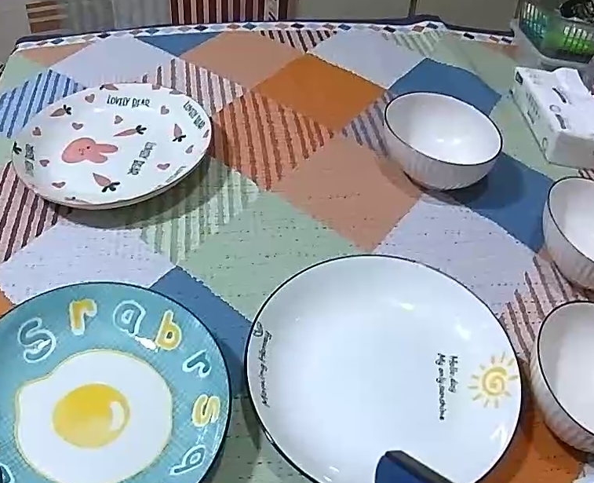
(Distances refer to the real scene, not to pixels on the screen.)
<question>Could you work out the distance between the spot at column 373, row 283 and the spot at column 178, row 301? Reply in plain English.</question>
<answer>Going straight from the spot at column 373, row 283 to the spot at column 178, row 301 covers 6.1 inches.</answer>
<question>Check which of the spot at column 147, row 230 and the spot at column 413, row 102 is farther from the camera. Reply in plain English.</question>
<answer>Checking the spot at column 147, row 230 against the spot at column 413, row 102, the farther from the camera turns out to be the spot at column 413, row 102.</answer>
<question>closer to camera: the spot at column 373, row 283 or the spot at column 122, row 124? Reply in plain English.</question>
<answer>Between the spot at column 373, row 283 and the spot at column 122, row 124, the one that comes first in depth is the spot at column 373, row 283.</answer>
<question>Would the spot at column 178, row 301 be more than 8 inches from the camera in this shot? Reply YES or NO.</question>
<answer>YES</answer>
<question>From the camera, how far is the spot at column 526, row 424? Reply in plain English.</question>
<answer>Looking through the camera, the spot at column 526, row 424 is about 16.1 inches away.</answer>
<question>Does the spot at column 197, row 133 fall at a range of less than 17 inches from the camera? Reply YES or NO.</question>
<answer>NO</answer>
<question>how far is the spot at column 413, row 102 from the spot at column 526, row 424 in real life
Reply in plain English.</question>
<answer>The distance of the spot at column 526, row 424 from the spot at column 413, row 102 is about 13.2 inches.</answer>
